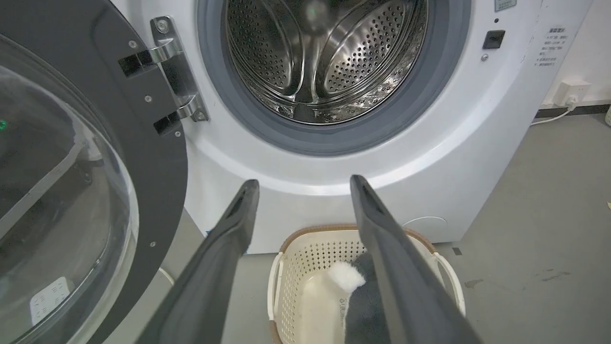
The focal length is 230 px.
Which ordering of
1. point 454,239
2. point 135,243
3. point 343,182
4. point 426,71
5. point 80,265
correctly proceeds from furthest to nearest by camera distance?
1. point 454,239
2. point 343,182
3. point 426,71
4. point 80,265
5. point 135,243

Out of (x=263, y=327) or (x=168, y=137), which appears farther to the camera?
(x=263, y=327)

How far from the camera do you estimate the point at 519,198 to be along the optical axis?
0.674m

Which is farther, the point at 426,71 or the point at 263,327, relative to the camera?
the point at 263,327

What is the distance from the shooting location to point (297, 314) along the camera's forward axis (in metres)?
0.484

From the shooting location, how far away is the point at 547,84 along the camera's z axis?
316 millimetres

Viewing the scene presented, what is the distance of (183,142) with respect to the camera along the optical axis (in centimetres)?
32.9

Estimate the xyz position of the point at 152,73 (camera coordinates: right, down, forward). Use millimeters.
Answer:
(-177, -120, 272)

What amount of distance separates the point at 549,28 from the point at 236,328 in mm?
726

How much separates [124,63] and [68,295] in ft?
0.920

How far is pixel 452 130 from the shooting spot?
1.254ft

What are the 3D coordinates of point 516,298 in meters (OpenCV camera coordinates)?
(0.471, 0.273, 0.494)

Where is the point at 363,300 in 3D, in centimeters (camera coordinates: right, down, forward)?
(10.6, 22.5, 41.7)

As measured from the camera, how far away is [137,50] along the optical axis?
255 millimetres

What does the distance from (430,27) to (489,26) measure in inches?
2.80

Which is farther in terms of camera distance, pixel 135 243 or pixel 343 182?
pixel 343 182

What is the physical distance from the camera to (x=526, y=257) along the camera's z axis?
1.822 feet

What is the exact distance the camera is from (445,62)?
0.318 meters

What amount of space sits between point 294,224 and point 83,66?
1.326ft

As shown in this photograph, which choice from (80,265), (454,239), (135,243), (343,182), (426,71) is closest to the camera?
(135,243)

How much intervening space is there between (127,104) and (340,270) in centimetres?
44.4

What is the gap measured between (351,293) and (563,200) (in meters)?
0.714

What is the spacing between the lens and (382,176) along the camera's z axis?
0.436 m
